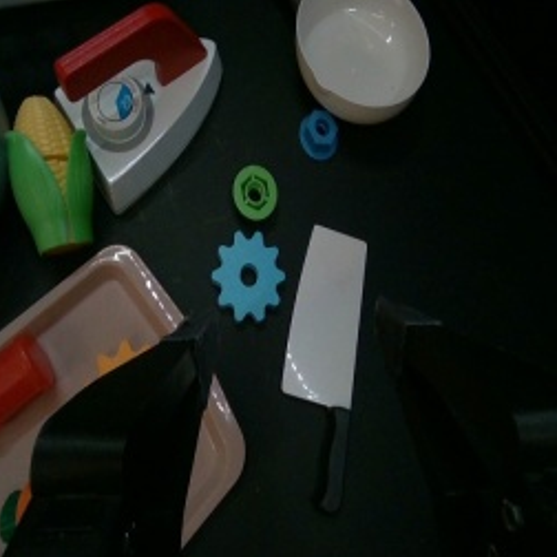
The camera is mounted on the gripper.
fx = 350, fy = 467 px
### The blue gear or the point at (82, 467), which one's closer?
point at (82, 467)

